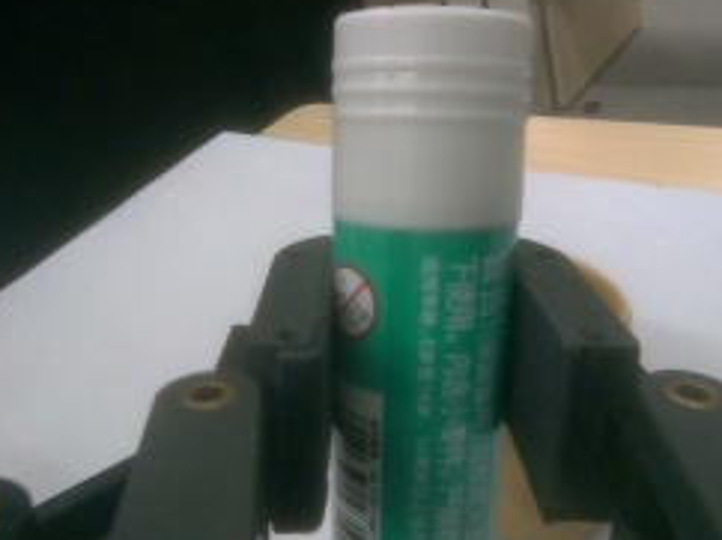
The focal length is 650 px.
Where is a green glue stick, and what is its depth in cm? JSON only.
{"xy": [431, 67], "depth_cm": 7.2}
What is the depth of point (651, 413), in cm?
6.3
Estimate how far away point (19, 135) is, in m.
0.82
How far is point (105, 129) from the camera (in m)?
0.91
